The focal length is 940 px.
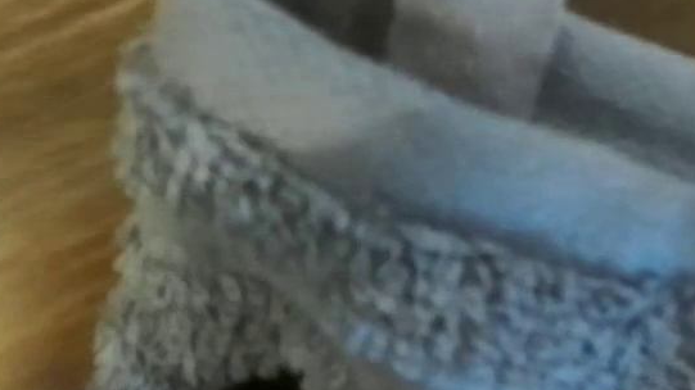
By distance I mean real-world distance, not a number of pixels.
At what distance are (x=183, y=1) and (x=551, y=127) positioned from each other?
0.160 feet

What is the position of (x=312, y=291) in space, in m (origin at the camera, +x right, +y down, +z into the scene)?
(-0.004, 0.012, 0.116)

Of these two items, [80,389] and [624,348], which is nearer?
[624,348]

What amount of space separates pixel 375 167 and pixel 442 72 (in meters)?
0.017

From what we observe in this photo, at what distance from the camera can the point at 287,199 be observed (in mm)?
114

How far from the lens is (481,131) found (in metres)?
0.109

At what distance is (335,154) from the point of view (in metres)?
0.112

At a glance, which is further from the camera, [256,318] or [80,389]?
[80,389]

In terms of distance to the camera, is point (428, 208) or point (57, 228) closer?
point (428, 208)

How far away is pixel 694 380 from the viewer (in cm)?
12.0

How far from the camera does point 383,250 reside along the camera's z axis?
0.111 metres

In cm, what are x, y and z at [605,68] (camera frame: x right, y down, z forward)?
(3.2, -1.6, 11.9)

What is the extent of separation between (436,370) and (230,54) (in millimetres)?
45

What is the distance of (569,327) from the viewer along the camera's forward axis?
4.49 inches

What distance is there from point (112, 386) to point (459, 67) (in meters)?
0.063

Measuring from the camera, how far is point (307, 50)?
0.111m

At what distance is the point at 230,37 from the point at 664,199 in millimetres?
56

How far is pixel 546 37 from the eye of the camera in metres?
0.118

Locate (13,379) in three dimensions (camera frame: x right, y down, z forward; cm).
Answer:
(-5.4, 3.0, 15.1)

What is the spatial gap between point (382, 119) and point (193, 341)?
0.040m

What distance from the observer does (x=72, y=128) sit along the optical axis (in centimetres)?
13.5
